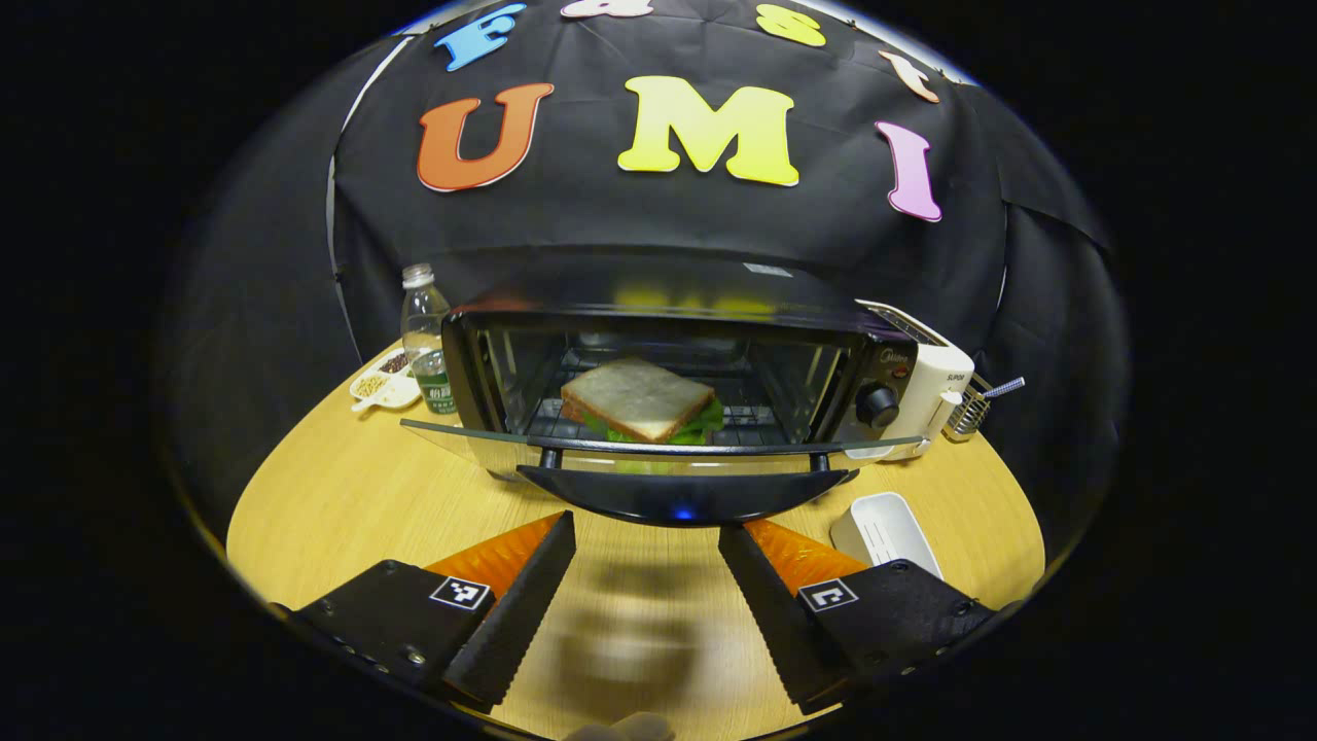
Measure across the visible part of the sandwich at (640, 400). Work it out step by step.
Actual span ~ 14.9 cm
Edge pixels: (560, 395), (721, 406)
Span in pixels = sqrt((721 - 560)**2 + (406 - 395)**2) = 161 px
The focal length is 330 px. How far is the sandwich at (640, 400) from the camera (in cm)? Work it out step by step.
Distance from the camera = focal length * actual span / span in pixels = 330 * 14.9 / 161 = 30.5 cm
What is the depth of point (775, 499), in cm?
11.7
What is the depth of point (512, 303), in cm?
19.5
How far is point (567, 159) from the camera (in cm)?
47.1
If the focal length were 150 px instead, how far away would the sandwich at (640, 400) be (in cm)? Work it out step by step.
Distance from the camera = focal length * actual span / span in pixels = 150 * 14.9 / 161 = 13.9 cm
